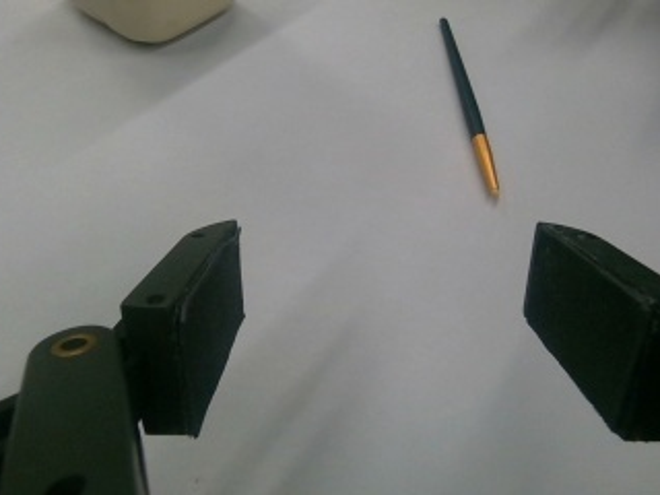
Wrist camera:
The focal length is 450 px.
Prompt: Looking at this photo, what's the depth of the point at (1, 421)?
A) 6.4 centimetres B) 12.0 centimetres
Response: A

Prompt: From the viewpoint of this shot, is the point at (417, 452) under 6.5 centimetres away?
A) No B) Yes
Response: A

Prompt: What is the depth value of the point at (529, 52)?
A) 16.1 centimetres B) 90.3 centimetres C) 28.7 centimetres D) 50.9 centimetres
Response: C

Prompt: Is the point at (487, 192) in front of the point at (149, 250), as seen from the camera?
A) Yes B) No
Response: B

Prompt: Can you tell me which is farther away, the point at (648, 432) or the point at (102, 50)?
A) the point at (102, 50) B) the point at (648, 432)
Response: A

